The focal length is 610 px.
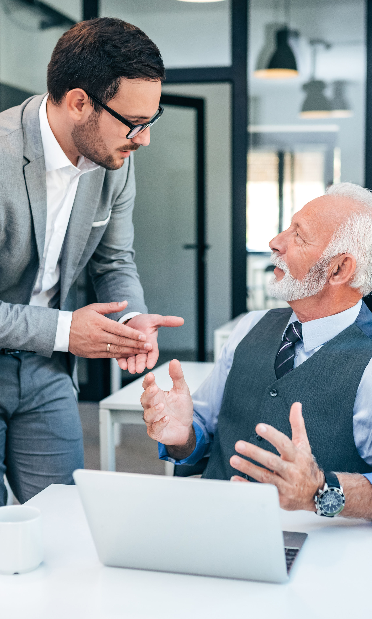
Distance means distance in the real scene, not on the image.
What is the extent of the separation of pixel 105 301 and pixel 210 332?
5.06 m

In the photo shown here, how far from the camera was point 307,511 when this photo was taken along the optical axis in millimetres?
1188

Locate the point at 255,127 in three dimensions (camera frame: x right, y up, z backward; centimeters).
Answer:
(50, 132, -445)

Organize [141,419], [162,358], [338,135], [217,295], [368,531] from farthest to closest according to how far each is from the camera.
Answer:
[217,295], [162,358], [338,135], [141,419], [368,531]

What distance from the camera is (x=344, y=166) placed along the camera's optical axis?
4.29 metres

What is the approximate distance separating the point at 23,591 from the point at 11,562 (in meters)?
0.05

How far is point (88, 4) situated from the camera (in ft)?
14.6

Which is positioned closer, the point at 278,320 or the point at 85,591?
the point at 85,591

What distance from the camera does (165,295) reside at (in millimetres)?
5402

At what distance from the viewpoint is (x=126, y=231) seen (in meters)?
1.88

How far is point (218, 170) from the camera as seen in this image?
667 cm

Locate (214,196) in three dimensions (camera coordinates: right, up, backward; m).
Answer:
(0.31, 1.24, -6.68)

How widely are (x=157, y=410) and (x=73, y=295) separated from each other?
68 cm

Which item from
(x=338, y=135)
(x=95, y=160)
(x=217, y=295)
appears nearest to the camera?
(x=95, y=160)

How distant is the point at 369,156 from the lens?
13.7 feet

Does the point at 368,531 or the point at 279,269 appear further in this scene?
the point at 279,269

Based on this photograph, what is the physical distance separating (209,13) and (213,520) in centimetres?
421

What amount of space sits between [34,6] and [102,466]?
3.62m

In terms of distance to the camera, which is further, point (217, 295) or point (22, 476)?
point (217, 295)

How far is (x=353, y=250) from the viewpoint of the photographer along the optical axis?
151 centimetres

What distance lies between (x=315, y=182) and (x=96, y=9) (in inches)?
79.8

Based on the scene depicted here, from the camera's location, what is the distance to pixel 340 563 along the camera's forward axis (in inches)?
38.4

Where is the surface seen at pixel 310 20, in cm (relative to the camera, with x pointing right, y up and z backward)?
(86, 200, -422)
